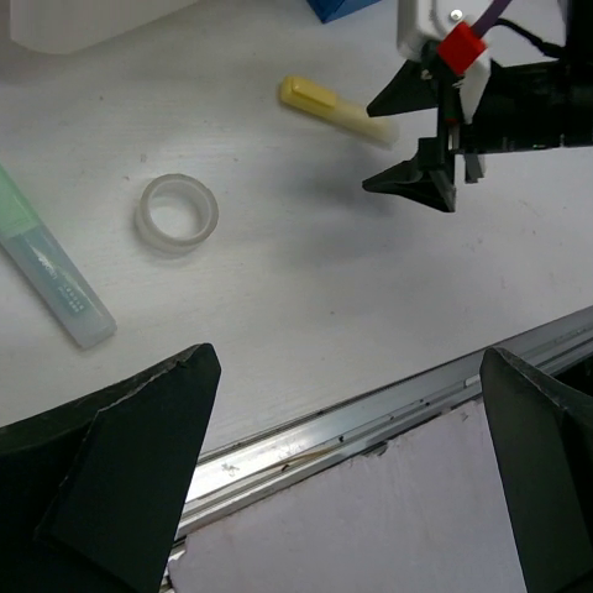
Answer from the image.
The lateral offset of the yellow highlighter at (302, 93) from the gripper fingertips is 0.048 m to the left.
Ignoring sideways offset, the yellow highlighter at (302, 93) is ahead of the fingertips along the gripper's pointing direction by 0.299 m.
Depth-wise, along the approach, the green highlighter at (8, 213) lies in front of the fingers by 0.122 m.
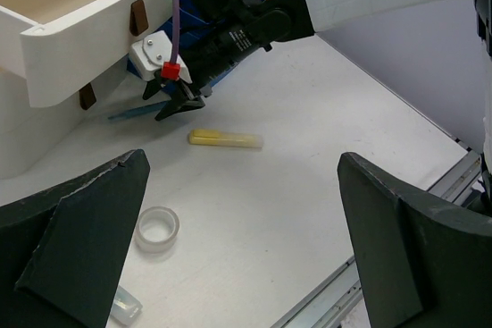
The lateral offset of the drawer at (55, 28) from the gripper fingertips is 0.154 m to the left.
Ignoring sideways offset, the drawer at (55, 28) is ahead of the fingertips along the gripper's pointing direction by 0.148 m.
